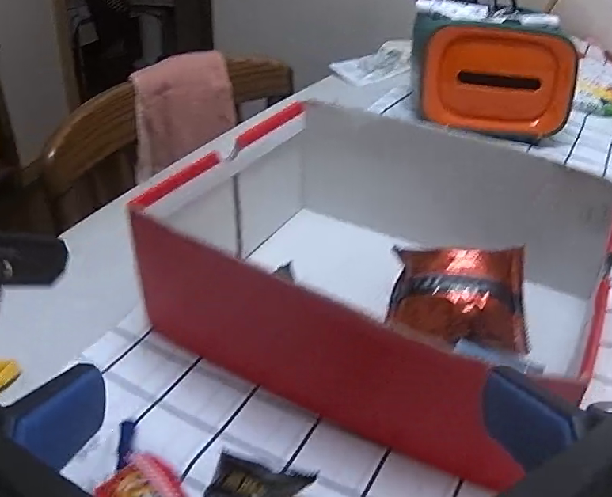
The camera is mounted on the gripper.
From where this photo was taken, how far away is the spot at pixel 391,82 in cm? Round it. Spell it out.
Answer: eighty-five centimetres
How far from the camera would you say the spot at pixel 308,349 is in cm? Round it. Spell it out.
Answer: thirty-one centimetres
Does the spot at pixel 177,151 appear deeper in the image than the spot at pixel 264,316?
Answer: yes
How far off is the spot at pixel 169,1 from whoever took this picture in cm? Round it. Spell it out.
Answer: two hundred ninety-one centimetres
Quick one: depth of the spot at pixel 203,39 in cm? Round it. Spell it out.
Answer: two hundred seventy-seven centimetres
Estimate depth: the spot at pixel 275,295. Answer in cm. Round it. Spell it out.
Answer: thirty centimetres
